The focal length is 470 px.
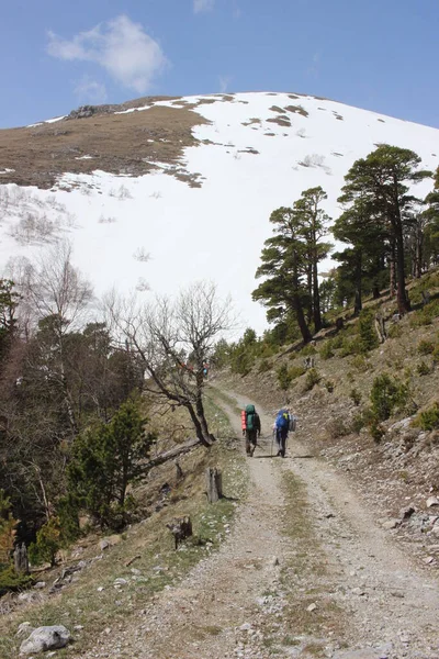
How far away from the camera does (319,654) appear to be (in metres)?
4.48

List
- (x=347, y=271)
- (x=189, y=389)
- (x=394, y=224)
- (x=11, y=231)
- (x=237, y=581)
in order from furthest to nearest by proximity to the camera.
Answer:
1. (x=11, y=231)
2. (x=347, y=271)
3. (x=394, y=224)
4. (x=189, y=389)
5. (x=237, y=581)

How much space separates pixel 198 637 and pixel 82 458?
10124 millimetres

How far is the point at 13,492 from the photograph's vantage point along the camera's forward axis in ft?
67.4

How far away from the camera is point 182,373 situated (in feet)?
56.6

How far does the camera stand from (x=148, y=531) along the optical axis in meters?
11.1

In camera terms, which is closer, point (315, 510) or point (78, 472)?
point (315, 510)

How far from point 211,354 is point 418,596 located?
527 inches

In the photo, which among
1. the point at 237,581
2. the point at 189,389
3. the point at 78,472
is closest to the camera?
the point at 237,581

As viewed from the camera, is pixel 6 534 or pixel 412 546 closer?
pixel 412 546

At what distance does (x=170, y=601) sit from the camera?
597 cm

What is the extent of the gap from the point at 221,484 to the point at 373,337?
1297cm

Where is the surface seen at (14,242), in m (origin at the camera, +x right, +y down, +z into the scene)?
(-22.92, -9.77, 52.84)

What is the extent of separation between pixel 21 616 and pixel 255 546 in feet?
12.1

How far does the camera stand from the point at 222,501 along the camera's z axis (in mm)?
10703

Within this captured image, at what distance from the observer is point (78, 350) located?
86.8ft

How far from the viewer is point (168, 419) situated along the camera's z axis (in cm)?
2573

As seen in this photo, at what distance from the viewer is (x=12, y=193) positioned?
210ft

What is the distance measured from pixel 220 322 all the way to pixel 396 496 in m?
9.50

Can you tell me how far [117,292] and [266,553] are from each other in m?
42.5

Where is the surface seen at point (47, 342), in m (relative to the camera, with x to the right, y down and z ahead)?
(-8.96, 0.66, 24.62)

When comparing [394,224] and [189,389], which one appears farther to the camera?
[394,224]

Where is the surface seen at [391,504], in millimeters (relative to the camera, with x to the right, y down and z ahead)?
(3403, 3469, 9352)
